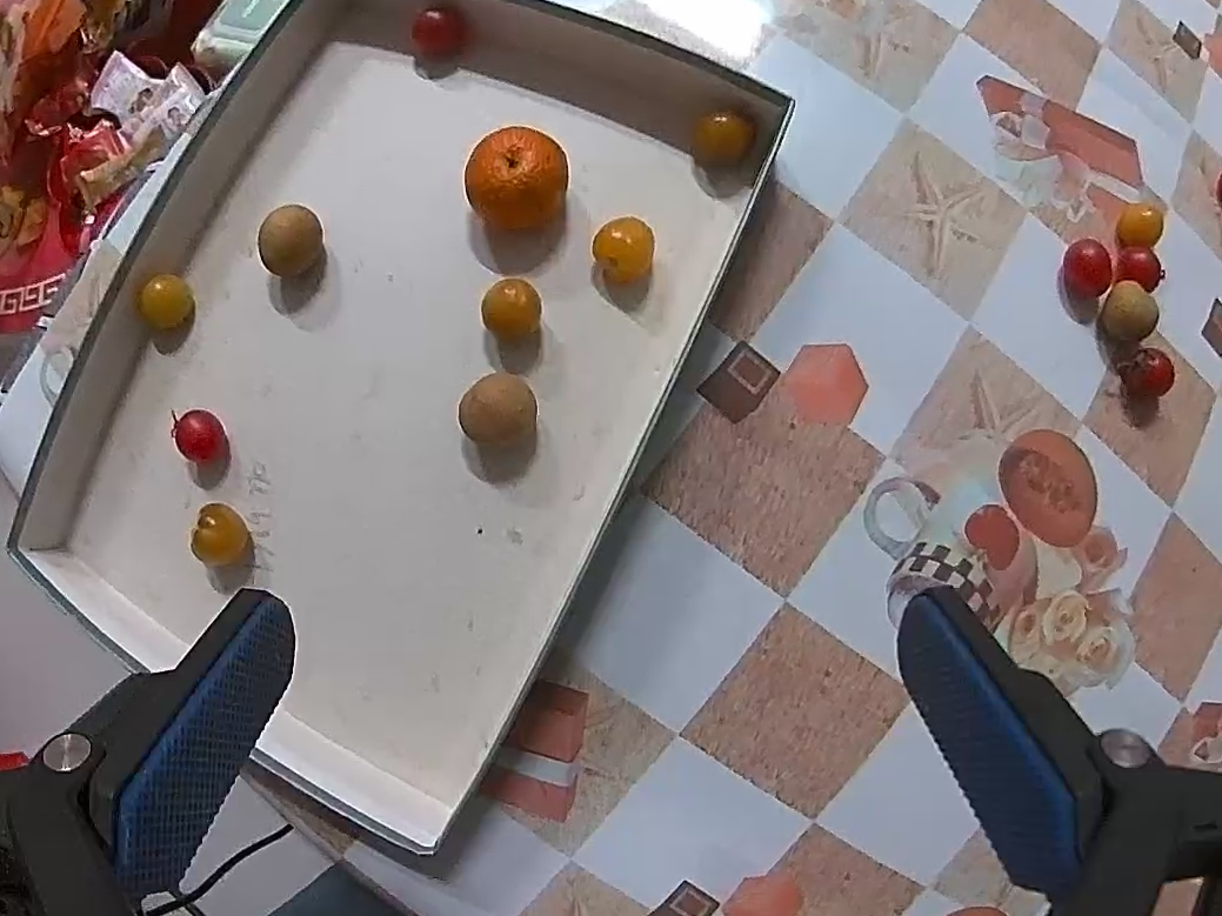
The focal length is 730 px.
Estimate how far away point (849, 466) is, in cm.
24.8
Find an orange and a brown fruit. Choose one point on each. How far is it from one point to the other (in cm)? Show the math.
Orange: pixel (516, 168), depth ≈ 23.6 cm
Brown fruit: pixel (496, 412), depth ≈ 23.1 cm
Gap across the image ≈ 8.2 cm
Depth gap = 23.6 − 23.1 = 0.5 cm
Straight-line distance = √(gap across the image² + depth gap²) = √(8.2² + 0.5²) = 8.2 cm
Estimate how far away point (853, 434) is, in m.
0.250
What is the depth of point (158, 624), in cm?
24.1
